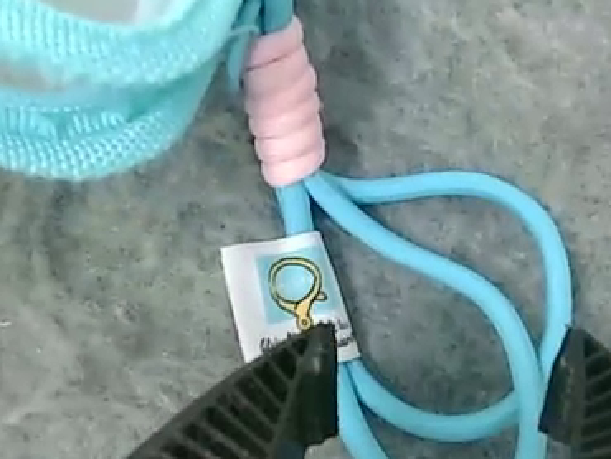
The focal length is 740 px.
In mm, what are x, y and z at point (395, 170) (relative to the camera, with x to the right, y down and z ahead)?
(22, -14, 179)

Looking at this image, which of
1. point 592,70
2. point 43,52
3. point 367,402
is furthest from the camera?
point 592,70

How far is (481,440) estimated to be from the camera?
0.526ft

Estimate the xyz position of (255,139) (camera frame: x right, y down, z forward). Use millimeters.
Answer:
(-11, -20, 170)

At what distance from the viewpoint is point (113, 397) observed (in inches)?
6.55

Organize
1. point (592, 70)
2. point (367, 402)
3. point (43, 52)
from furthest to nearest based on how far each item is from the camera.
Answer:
point (592, 70) → point (367, 402) → point (43, 52)

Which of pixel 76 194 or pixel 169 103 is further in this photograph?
pixel 76 194

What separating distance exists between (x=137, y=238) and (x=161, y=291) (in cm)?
1.4

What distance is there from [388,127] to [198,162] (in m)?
0.046

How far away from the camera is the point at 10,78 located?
128 mm

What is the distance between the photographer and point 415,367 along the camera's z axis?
0.166 m

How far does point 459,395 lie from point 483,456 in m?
0.014

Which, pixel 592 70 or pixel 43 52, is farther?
pixel 592 70

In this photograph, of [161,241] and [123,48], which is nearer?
[123,48]

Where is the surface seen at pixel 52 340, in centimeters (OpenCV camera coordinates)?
(-5.4, 2.4, 17.0)

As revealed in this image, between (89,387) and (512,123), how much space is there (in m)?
0.116

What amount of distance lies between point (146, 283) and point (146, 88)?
0.055 metres

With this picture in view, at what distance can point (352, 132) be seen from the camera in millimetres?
182

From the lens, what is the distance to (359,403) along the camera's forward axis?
0.530 feet

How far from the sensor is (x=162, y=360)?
168mm

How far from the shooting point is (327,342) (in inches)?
4.99

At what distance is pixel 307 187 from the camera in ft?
0.561
